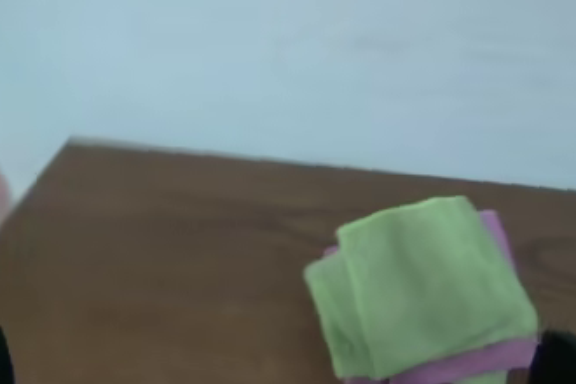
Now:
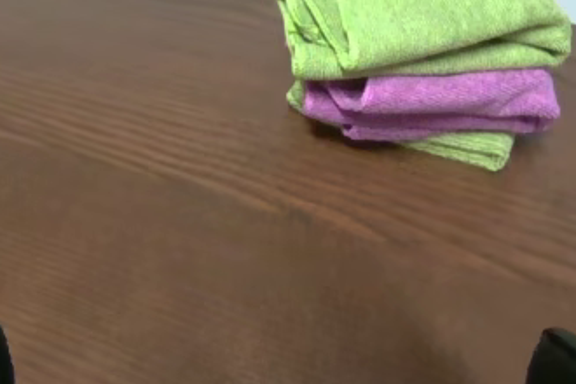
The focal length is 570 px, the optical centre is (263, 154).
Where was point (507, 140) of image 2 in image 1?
[503, 373]
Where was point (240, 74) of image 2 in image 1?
[288, 313]
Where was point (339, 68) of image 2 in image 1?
[369, 374]
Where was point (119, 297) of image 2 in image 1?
out of view
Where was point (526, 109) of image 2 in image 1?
[512, 366]
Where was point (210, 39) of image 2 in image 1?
[258, 272]
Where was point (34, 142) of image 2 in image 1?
out of view
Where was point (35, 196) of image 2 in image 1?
out of view
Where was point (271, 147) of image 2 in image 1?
out of view
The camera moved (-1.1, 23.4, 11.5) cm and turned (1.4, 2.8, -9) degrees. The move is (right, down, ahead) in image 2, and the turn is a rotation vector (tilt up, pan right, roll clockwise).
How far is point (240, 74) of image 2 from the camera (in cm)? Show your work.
In image 1: (288, 313)
Lens distortion: small
Corrected for the turn = (288, 313) rotated by (-1.4, -2.8, 9) degrees = (234, 328)
Parallax in y = 328 - 74 = 254 px
Pixels from centre = 328 - 154 = 174 px
Depth = (focal length * move down - pixels from centre * move ahead) / parallax = (570 * 23.4 - 174 * 11.5) / 254 = (13338 - 2001) / 254 = 11337 / 254 = 44.6 cm
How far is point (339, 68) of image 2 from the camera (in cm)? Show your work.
In image 1: (369, 374)
Lens distortion: small
Corrected for the turn = (369, 374) rotated by (-1.4, -2.8, 9) degrees = (305, 400)
Parallax in y = 400 - 68 = 332 px
Pixels from centre = 400 - 154 = 246 px
Depth = (focal length * move down - pixels from centre * move ahead) / parallax = (570 * 23.4 - 246 * 11.5) / 332 = (13338 - 2829) / 332 = 10509 / 332 = 31.7 cm
